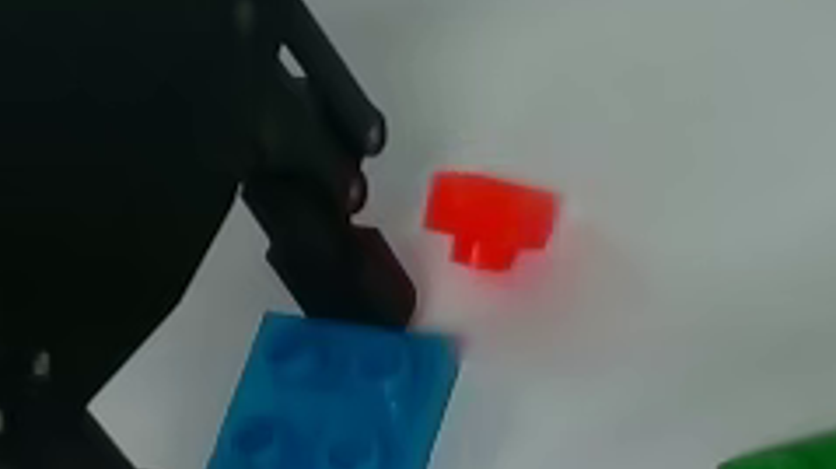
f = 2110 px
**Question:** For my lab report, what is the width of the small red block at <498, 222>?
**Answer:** about 0.8 inches

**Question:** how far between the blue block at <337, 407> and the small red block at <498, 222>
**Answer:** about 1.5 inches

